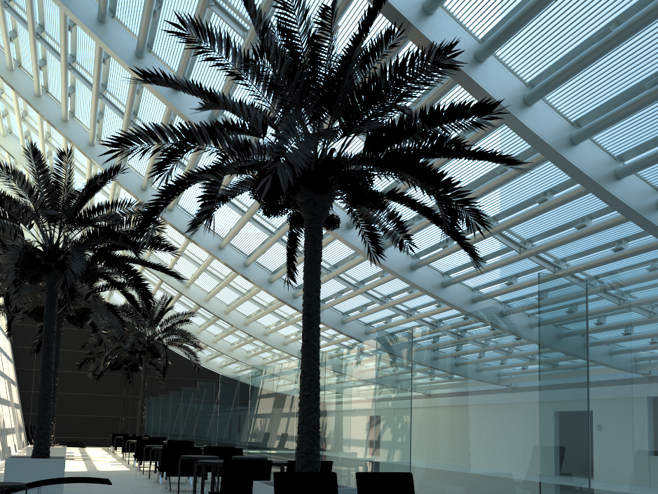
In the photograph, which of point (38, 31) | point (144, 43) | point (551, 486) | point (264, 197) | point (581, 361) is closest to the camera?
point (551, 486)

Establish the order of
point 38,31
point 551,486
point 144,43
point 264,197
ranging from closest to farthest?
point 551,486
point 264,197
point 144,43
point 38,31

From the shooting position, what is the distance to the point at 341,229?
14.7 meters

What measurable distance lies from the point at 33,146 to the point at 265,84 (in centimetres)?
564

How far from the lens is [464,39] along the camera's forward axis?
30.2 feet

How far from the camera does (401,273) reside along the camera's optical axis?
1504 centimetres

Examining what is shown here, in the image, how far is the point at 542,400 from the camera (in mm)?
4739

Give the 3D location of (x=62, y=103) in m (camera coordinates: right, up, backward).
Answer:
(-7.45, 3.91, -18.06)

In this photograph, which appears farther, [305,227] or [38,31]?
[38,31]

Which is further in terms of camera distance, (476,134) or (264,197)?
(476,134)

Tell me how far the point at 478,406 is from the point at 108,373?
3245 centimetres

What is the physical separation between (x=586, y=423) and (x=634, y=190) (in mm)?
6152

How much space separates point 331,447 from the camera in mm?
9438

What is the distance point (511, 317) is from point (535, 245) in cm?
747

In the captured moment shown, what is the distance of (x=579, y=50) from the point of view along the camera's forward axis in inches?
347

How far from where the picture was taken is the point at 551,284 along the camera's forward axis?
5063mm

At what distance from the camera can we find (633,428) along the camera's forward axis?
14.7ft

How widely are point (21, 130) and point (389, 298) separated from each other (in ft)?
46.3

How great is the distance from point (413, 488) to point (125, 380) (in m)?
28.6

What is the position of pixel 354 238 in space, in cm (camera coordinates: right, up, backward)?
(61, 18, -1478)

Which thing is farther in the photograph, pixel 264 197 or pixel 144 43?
pixel 144 43

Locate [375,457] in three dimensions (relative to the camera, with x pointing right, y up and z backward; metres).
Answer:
(0.56, -2.52, -7.07)

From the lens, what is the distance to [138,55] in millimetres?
13743
